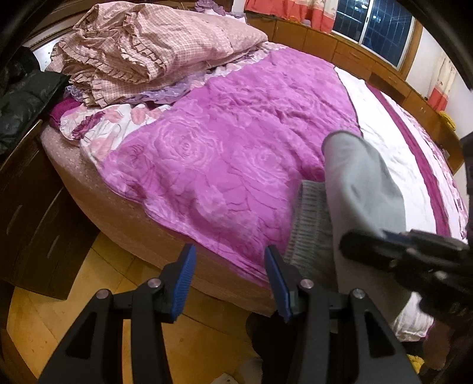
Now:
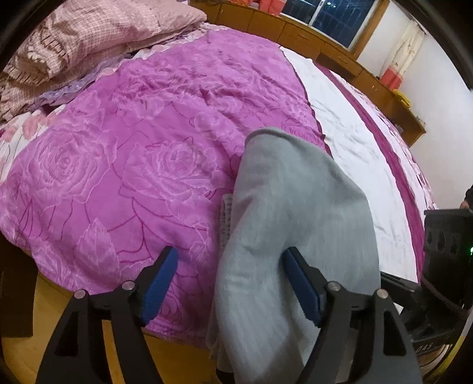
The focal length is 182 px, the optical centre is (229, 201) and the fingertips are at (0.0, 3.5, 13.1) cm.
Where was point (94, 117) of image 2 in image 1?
[202, 120]
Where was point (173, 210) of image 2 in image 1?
[264, 188]
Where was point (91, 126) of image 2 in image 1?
[201, 126]
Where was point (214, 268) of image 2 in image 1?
[290, 225]
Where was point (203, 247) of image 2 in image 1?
[284, 210]
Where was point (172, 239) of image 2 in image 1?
[265, 202]
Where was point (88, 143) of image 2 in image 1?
[200, 136]
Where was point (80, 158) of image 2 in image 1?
[197, 145]
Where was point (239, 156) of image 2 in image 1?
[307, 160]
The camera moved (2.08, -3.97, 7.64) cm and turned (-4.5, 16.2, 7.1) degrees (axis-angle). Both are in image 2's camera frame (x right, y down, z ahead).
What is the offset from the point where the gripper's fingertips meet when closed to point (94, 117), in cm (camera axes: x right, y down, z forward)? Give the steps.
Match in image 1: (202, 120)
Lens distortion: too large to triangulate
Depth by eye ≈ 14.1 cm
Right of the camera ≈ -14.6 cm
Down from the camera ≈ -9.1 cm
From the fingertips = (right, down, depth) − fingertips = (-14.6, -9.1, 14.1) − (0.0, 3.5, 13.1) = (-14.6, -12.6, 1.0) cm
Is that point where the fingertips would close? no
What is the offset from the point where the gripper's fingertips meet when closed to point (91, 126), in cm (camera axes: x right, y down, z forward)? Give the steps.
Match in image 1: (201, 126)
Lens distortion: too large to triangulate
Depth by eye ≈ 13.4 cm
Right of the camera ≈ -14.1 cm
Down from the camera ≈ -7.6 cm
From the fingertips = (right, down, depth) − fingertips = (-14.1, -7.6, 13.4) − (0.0, 3.5, 13.1) = (-14.1, -11.1, 0.3) cm
Is that point where the fingertips would close? no
